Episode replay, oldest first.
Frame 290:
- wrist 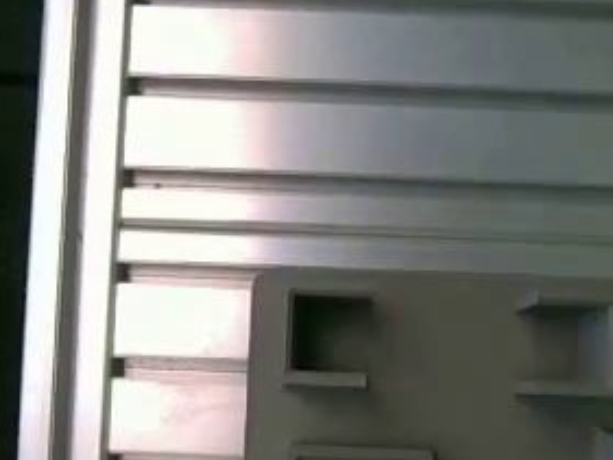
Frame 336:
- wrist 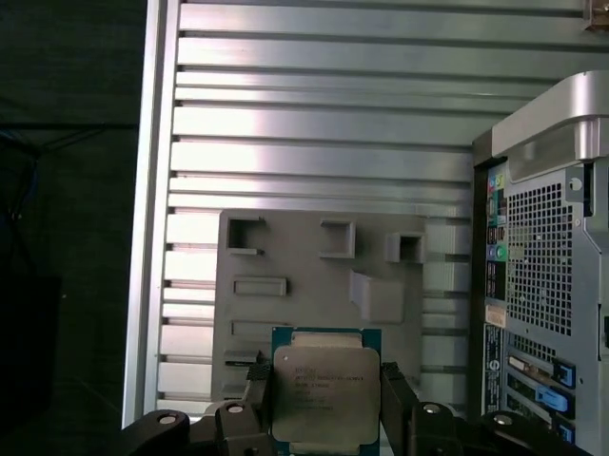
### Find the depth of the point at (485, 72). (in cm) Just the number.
41.5

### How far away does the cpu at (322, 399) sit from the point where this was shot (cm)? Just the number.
14.9

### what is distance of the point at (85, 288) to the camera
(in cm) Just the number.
124.7

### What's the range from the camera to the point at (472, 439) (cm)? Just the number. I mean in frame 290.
34.3

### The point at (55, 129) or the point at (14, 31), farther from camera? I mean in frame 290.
point at (14, 31)

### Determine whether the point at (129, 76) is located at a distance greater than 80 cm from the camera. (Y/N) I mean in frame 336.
Y

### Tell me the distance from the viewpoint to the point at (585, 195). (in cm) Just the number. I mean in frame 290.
36.7

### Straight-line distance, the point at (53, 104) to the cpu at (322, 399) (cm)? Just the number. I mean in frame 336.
151.8

